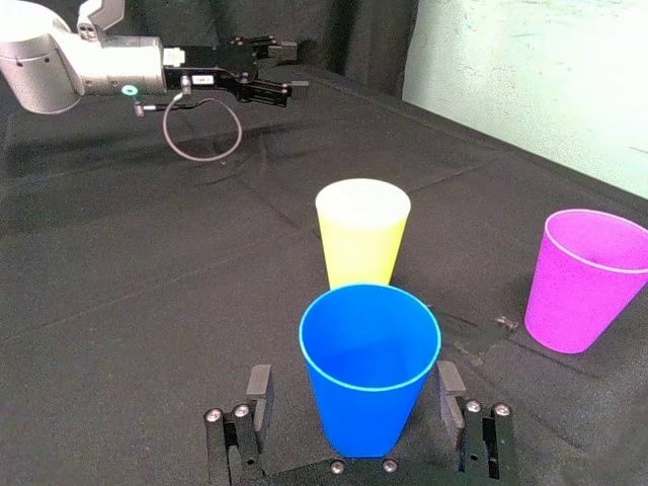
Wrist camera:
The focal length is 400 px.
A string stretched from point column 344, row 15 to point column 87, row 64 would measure 65.6 cm.
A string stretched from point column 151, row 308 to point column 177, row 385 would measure 7.9 cm.
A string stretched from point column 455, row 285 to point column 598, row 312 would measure 10.6 cm.
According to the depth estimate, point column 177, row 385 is 25.4 cm from the camera.
